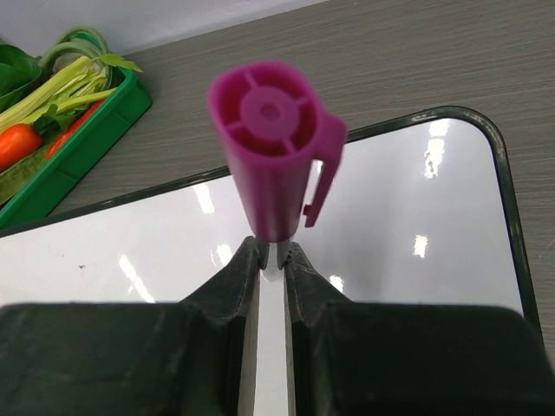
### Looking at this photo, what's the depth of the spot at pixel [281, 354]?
7.9 inches

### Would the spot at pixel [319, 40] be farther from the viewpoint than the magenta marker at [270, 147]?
yep

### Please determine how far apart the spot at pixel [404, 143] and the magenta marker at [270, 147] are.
4.7 inches

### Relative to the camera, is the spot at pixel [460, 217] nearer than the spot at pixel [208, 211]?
yep

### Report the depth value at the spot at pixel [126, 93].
19.1 inches

